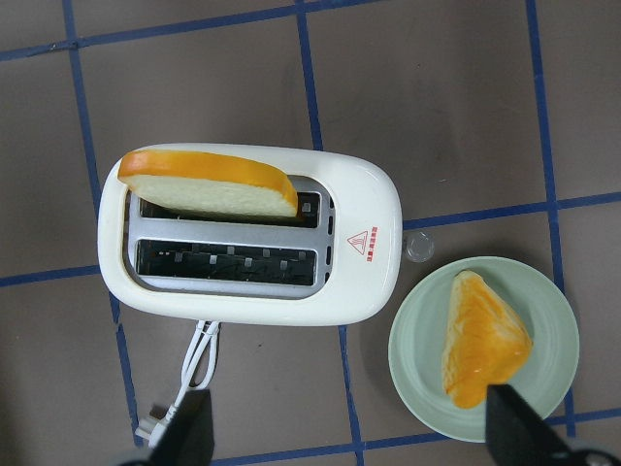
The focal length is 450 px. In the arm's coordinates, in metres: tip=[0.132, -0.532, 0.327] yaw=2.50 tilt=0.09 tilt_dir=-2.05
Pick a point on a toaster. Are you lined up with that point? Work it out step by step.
Toaster: pixel (320, 267)
Where the gripper would land: (333, 309)
Gap right in the picture ≈ -0.008 m
Gap up in the picture ≈ 0.030 m
Picture right, in the arm's axes = (cos(yaw), sin(yaw)) = (cos(2.50), sin(2.50)) = (-0.801, 0.598)
Picture up, in the arm's axes = (-sin(yaw), cos(yaw)) = (-0.598, -0.801)
Move = gap right · picture right + gap up · picture up = -0.008 · (-0.801, 0.598) + 0.030 · (-0.598, -0.801) = (-0.012, -0.029) m
New position = tip + move = (0.132, -0.532) + (-0.012, -0.029) = (0.120, -0.561) m
Length of the move = √((-0.012)² + (-0.029)²) = 0.031 m
Lined up (within 0.02 m)? 0.031 ≥ 0.02, so no
